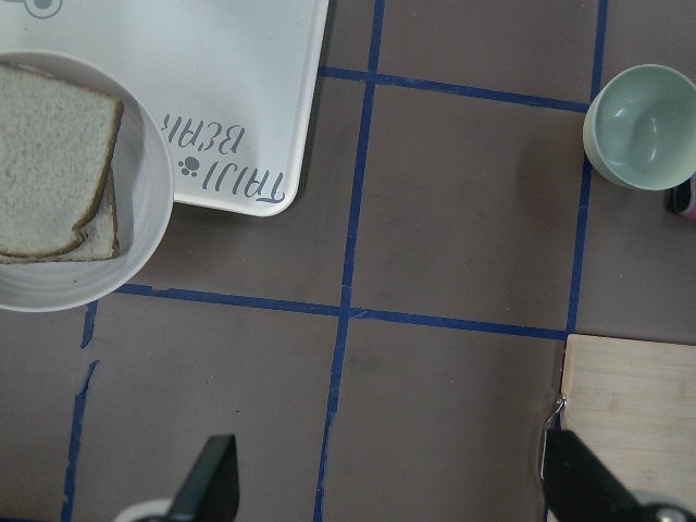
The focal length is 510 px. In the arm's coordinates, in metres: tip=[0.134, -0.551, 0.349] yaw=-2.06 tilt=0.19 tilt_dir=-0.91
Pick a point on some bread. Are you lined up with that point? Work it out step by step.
Bread: pixel (59, 125)
Where the gripper would land: (336, 342)
Error right in the image ≈ -0.201 m
Error up in the image ≈ 0.173 m
Image right, in the arm's axes = (cos(yaw), sin(yaw)) = (cos(-2.06), sin(-2.06)) = (-0.470, -0.883)
Image up, in the arm's axes = (-sin(yaw), cos(yaw)) = (0.883, -0.470)
Move = error right * image right + error up * image up = -0.201 * (-0.470, -0.883) + 0.173 * (0.883, -0.470) = (0.247, 0.096) m
Goal = tip + move = (0.134, -0.551) + (0.247, 0.096) = (0.381, -0.455) m
Distance to move = sqrt(0.247^2 + 0.096^2) = 0.265 m
Lined up (within 0.02 m)? 0.265 >= 0.02, so no
